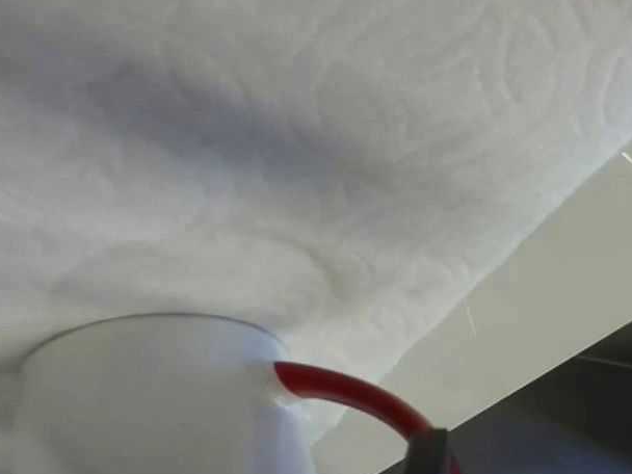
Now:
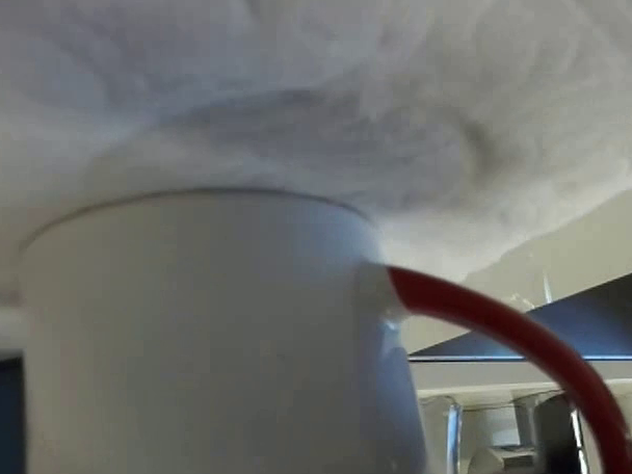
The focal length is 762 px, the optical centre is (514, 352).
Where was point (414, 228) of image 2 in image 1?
[309, 337]
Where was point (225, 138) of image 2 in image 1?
[130, 270]
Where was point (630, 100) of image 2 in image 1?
[408, 219]
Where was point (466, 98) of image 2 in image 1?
[288, 228]
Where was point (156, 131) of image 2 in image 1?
[83, 268]
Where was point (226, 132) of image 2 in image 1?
[129, 265]
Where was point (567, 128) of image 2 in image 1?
[374, 244]
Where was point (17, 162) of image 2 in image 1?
out of view
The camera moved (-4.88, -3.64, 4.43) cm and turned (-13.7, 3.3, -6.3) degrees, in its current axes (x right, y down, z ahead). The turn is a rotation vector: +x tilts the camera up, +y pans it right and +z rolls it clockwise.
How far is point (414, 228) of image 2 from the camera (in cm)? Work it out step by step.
Same point in image 1: (309, 337)
Lens distortion: small
Without the rotation = (309, 337) rotated by (13.7, -3.3, 6.3) degrees = (266, 122)
Shift in x = 266 − 414 = -148 px
Pixels from centre = 266 − 514 = -248 px
Depth = (focal length × move right − pixels from centre × move ahead) ÷ shift = (762 × (-4.88) − (-248) × 4.43) ÷ (-148) = (-3718.56 − (-1098.64)) ÷ (-148) = -2619.92 ÷ (-148) = 17.7 cm
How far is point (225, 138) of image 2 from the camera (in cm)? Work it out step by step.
Same point in image 1: (130, 270)
Lens distortion: small
Without the rotation = (130, 270) rotated by (13.7, -3.3, 6.3) degrees = (69, 21)
Shift in x = 69 − 225 = -156 px
Pixels from centre = 69 − 514 = -445 px
Depth = (focal length × move right − pixels from centre × move ahead) ÷ shift = (762 × (-4.88) − (-445) × 4.43) ÷ (-156) = (-3718.56 − (-1971.35)) ÷ (-156) = -1747.21 ÷ (-156) = 11.2 cm
